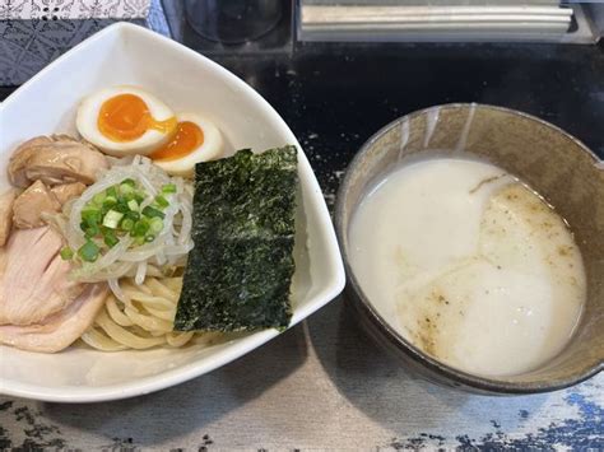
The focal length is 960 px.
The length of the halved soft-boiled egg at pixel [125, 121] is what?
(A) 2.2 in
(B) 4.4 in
(A)
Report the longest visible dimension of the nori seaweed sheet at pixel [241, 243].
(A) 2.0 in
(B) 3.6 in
(B)
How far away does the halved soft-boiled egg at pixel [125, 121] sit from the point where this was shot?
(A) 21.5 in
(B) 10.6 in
(A)
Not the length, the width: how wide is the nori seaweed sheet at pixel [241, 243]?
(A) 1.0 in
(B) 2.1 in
(B)
